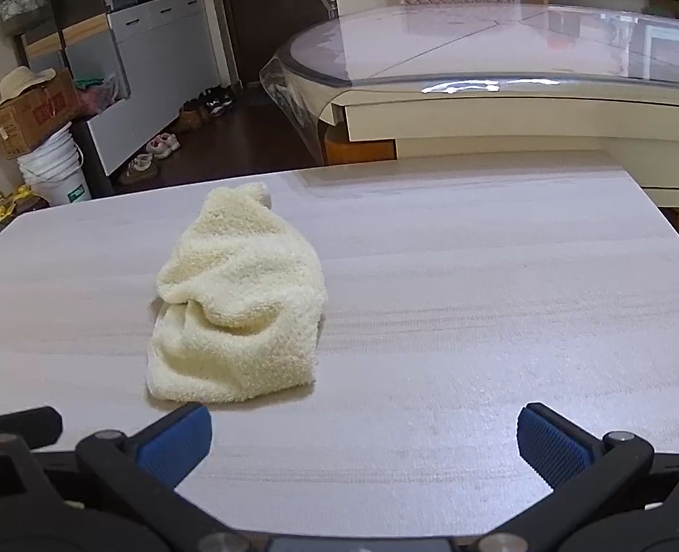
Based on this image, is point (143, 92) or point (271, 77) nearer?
point (271, 77)

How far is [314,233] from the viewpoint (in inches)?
15.60

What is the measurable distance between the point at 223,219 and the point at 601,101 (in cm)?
37.5

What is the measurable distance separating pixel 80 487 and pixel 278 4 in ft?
11.609

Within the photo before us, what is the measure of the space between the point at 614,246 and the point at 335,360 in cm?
22.3

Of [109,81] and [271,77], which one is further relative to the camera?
[109,81]

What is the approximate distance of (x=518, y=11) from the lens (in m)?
0.814

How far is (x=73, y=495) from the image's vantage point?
7.6 centimetres

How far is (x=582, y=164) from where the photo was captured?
16.59 inches

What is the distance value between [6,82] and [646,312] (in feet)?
7.686

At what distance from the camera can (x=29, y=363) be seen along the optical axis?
1.043 feet

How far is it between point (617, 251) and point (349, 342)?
208mm

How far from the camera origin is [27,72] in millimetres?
1660

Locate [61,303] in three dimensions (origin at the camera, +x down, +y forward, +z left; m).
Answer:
(0.022, 0.377, 0.252)

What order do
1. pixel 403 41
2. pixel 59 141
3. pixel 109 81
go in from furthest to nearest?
pixel 109 81 > pixel 59 141 > pixel 403 41

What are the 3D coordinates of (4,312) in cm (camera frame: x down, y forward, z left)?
(3.2, 38.4, 33.1)

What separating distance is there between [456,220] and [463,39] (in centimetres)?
34.1

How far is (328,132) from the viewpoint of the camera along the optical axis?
50.9 cm

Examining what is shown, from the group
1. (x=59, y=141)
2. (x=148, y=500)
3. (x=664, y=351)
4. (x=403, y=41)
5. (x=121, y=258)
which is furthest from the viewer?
(x=59, y=141)

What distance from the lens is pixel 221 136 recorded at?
2620 millimetres

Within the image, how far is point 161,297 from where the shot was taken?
32.3 centimetres

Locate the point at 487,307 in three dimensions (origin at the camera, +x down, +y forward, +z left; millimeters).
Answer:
(19, 288, -92)
